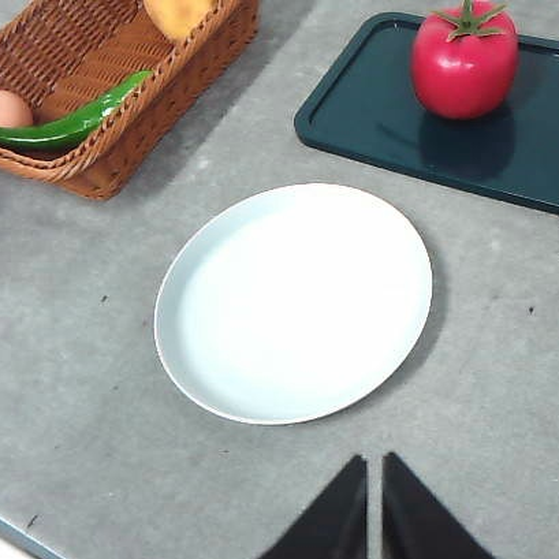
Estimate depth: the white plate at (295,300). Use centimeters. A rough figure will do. 42 centimeters.
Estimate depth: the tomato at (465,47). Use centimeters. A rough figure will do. 43 centimeters.
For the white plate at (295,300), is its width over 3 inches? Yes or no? Yes.
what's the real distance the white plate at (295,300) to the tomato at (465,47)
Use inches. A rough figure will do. 8 inches.
